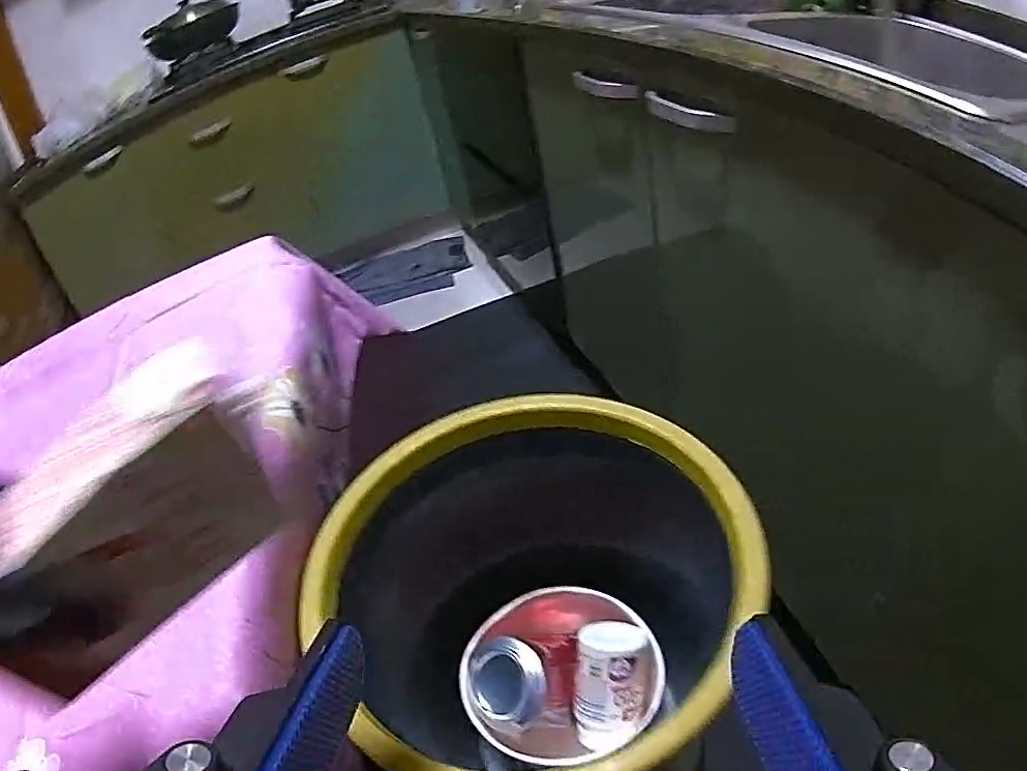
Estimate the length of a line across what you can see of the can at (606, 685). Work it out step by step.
Physical span ≈ 4.7 cm
Edges: (575, 685), (647, 685)
Span in pixels = 647 - 575 = 72 px
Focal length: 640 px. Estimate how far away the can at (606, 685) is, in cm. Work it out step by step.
Distance = focal length * physical span / span in pixels = 640 * 4.7 / 72 = 41.8 cm
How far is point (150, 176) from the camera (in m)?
1.43
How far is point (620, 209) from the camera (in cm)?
82.1
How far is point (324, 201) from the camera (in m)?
1.72
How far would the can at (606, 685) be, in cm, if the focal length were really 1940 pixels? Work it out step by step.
Distance = focal length * physical span / span in pixels = 1940 * 4.7 / 72 = 126.6 cm
